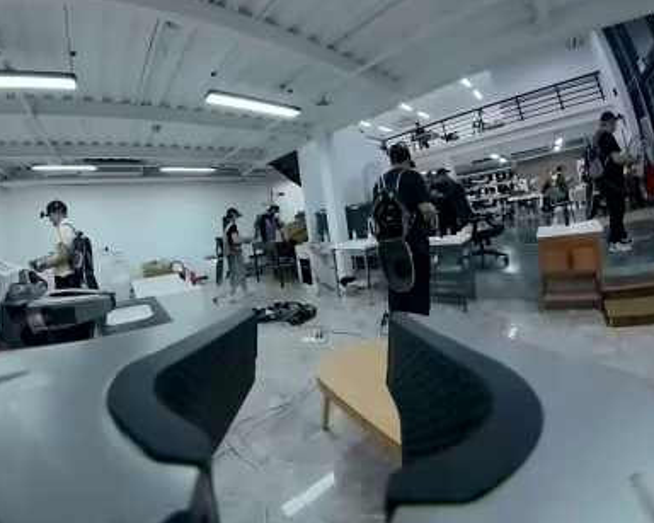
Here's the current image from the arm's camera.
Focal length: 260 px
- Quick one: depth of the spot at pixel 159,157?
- The spot at pixel 159,157 appears at a camera distance of 4.14 meters.
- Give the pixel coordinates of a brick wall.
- This photo doesn't show any brick wall.
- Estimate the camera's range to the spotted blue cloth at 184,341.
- I can't see the spotted blue cloth here.
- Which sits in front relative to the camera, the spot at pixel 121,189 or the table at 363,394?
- Comparing how far the spot at pixel 121,189 and the table at 363,394 are from the camera, the nearer is the table at 363,394.
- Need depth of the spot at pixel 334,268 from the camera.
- Relative to the camera, the spot at pixel 334,268 sits at a depth of 4.17 meters.
